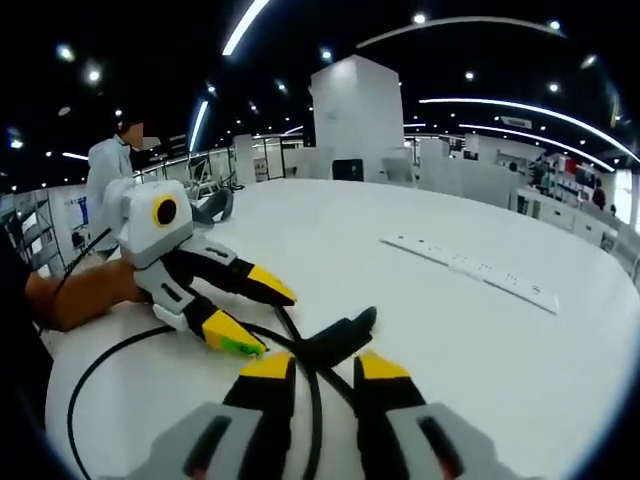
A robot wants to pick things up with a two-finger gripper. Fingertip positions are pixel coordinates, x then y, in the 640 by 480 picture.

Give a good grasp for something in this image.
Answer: [[362, 308], [373, 341]]

